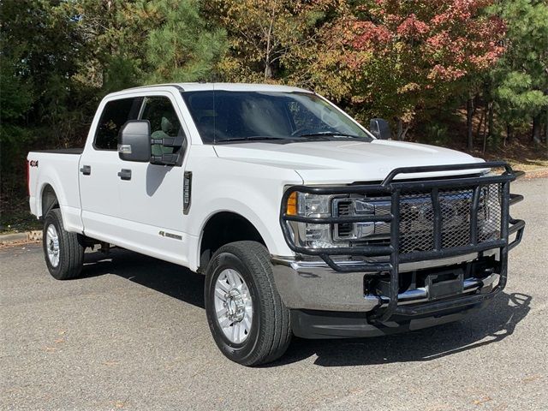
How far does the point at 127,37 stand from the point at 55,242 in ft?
28.4

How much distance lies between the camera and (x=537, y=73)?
22234mm

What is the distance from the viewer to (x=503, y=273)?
472 cm

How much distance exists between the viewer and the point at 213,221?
195 inches

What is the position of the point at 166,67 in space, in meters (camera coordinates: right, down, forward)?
(-2.03, -2.61, 12.40)

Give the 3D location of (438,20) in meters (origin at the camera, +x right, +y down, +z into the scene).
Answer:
(3.81, -4.26, 15.16)

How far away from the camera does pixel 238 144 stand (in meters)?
5.16

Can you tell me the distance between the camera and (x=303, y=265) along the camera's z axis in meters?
4.07

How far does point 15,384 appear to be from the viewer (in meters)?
4.42

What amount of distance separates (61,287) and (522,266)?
522cm

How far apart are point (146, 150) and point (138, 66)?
351 inches

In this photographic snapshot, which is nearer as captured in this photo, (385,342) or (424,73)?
(385,342)

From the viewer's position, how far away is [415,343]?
512 cm

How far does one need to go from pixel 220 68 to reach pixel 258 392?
10.1m

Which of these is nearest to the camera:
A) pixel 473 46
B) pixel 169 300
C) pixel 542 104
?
pixel 169 300

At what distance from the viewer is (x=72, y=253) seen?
23.6 feet

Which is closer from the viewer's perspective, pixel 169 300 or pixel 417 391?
pixel 417 391

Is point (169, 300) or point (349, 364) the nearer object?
point (349, 364)

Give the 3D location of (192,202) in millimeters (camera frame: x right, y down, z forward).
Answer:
(-628, -23, 5039)

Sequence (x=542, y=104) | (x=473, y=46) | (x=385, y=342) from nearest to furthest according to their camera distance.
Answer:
1. (x=385, y=342)
2. (x=473, y=46)
3. (x=542, y=104)

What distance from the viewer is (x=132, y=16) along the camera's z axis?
14.7 m

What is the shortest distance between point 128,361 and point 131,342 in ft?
1.49

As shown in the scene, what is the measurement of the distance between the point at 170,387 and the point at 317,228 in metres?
1.43
